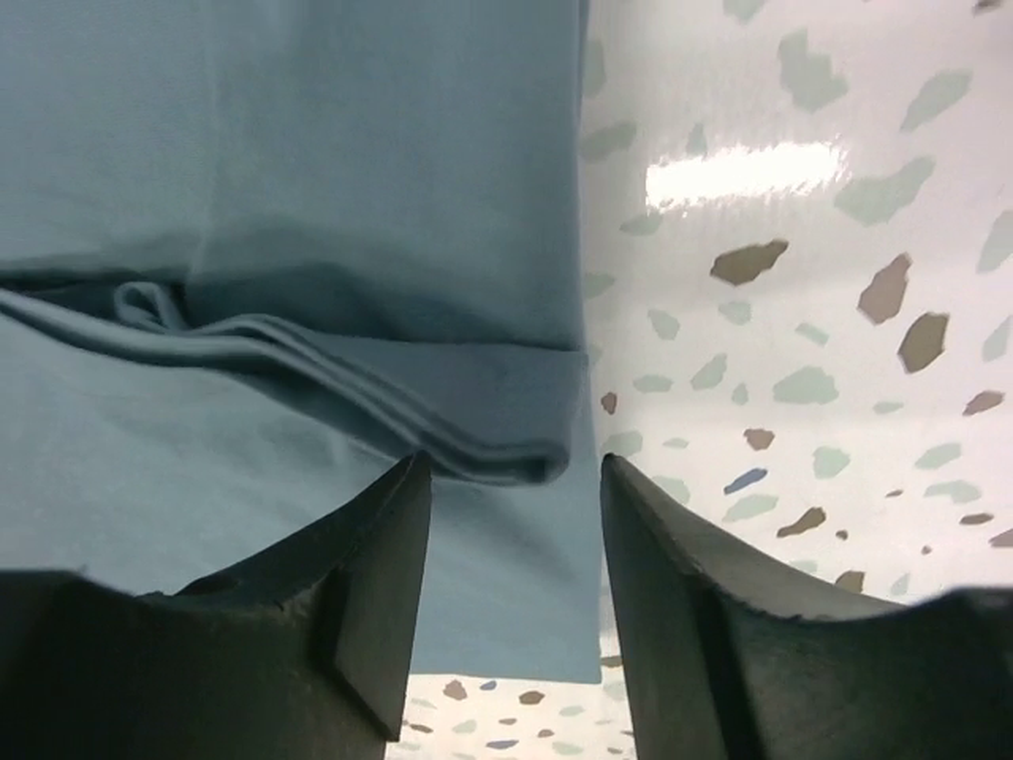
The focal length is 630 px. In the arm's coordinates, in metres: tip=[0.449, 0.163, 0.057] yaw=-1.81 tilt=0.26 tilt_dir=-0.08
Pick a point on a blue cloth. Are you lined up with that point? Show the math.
Blue cloth: at (290, 214)
Going straight down, the gripper lands at: (514, 451)
Error right in the image ~ -0.055 m
Error up in the image ~ 0.051 m
Image right, in the arm's axes = (cos(yaw), sin(yaw)) = (cos(-1.81), sin(-1.81)) = (-0.237, -0.972)
Image up, in the arm's axes = (-sin(yaw), cos(yaw)) = (0.972, -0.237)
Move = error right * image right + error up * image up = -0.055 * (-0.237, -0.972) + 0.051 * (0.972, -0.237) = (0.063, 0.041) m
Goal = tip + move = (0.449, 0.163) + (0.063, 0.041) = (0.512, 0.204) m
Length of the move = sqrt(0.063**2 + 0.041**2) = 0.075 m
Lined up (within 0.02 m)? 0.075 >= 0.02, so no
